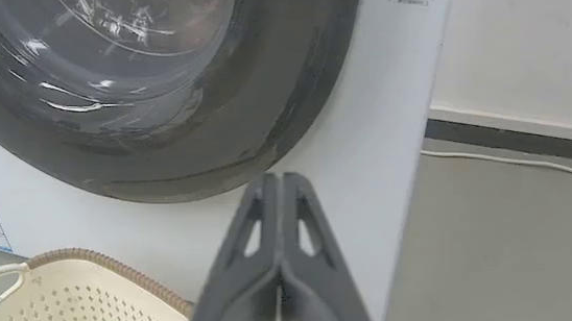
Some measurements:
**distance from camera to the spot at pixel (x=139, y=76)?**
51.2 centimeters

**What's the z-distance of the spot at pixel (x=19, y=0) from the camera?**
51.5 centimeters

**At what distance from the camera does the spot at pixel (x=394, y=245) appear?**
51.0 centimeters

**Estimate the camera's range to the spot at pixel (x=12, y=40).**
51.2 centimeters

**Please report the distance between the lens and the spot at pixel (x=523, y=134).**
97.9 centimeters

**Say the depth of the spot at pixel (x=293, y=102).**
38.5 centimeters

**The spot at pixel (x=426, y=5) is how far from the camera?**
37.1 centimeters

